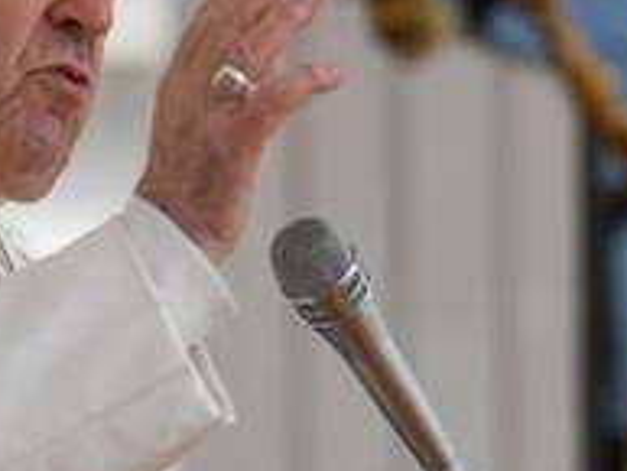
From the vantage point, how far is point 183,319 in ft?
14.3

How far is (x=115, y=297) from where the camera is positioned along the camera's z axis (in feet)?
14.2

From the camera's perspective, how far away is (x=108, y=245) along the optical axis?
14.3 ft

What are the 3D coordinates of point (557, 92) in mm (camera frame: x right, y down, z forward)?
(298, -175, 10502)

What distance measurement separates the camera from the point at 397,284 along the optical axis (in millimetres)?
10571

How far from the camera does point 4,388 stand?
4.29 metres

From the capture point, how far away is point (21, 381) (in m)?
4.30

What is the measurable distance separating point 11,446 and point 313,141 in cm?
627

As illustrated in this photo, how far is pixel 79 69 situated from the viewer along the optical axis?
4858 millimetres

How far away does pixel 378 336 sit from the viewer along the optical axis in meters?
4.20

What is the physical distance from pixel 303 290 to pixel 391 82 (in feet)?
21.1

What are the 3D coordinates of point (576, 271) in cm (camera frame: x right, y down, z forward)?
(32, 4, 1049)

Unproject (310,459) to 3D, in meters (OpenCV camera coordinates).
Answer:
(0.00, 0.27, 10.52)

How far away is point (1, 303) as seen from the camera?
4366 mm
